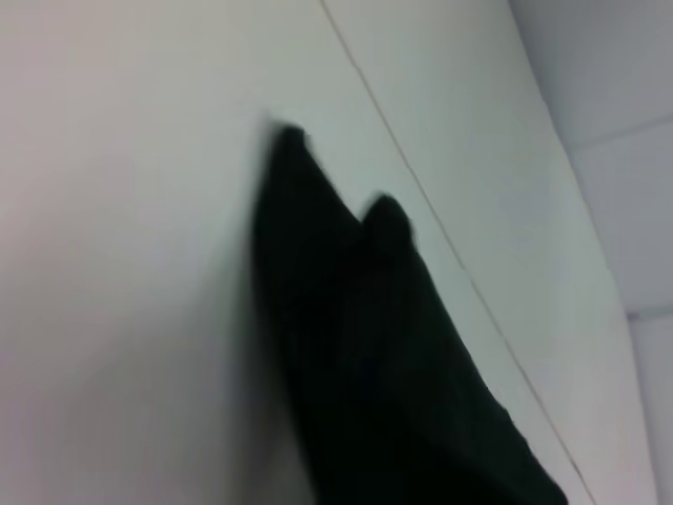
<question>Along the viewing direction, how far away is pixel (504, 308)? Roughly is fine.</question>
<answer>I'd say 0.48 metres.</answer>
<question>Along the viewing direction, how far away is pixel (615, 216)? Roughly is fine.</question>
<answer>I'd say 1.05 metres.</answer>
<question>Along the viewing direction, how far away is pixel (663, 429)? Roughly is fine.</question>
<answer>I'd say 1.03 metres.</answer>
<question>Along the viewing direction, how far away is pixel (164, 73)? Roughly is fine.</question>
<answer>I'd say 0.20 metres.</answer>
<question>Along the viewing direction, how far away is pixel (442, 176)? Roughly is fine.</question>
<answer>I'd say 0.42 metres.</answer>
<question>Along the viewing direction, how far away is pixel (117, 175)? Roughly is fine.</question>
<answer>I'd say 0.17 metres.</answer>
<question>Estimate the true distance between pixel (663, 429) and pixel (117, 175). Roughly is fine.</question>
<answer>Close to 1.08 metres.</answer>
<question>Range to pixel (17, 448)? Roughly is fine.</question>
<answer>That's 0.13 metres.</answer>
